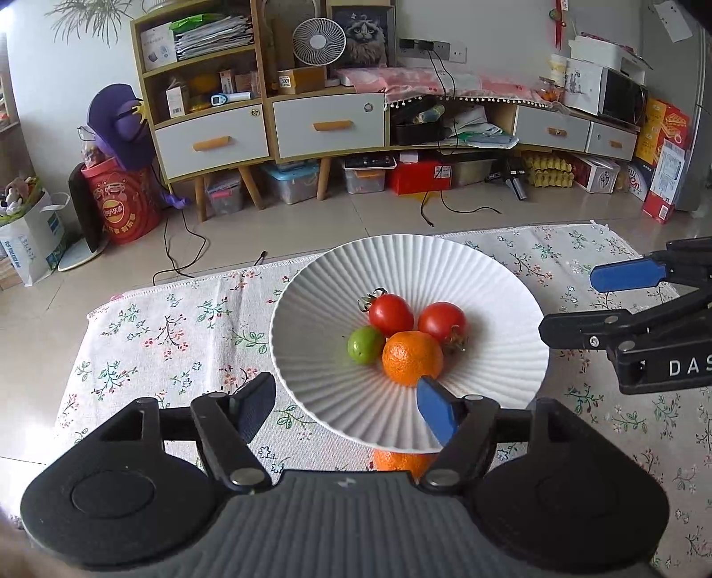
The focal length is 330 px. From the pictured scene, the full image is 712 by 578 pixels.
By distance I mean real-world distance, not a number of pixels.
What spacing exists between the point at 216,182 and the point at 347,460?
111.2 centimetres

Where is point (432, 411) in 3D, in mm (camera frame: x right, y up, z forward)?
(31, -39, 112)

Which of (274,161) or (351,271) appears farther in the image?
(274,161)

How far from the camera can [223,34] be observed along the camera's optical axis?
66.7 centimetres

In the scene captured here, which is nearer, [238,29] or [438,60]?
[238,29]

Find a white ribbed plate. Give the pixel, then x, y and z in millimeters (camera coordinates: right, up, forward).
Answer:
[467, 266], at (112, 34, 289)

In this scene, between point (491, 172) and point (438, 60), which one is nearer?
point (438, 60)

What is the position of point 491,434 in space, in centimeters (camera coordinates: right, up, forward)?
(4.0, -3.6, 8.0)

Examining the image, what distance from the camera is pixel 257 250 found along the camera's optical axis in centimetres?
97.0

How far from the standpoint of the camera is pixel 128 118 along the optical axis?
79.2 cm

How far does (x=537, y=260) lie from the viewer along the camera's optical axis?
353 mm

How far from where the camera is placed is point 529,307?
239mm

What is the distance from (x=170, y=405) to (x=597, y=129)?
1807 millimetres

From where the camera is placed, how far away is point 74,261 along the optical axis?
3.256ft

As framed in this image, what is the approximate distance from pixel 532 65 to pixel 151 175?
5.684 feet

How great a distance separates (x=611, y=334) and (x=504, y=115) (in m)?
1.309

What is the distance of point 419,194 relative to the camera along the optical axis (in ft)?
3.868

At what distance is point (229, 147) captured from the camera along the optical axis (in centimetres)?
93.1
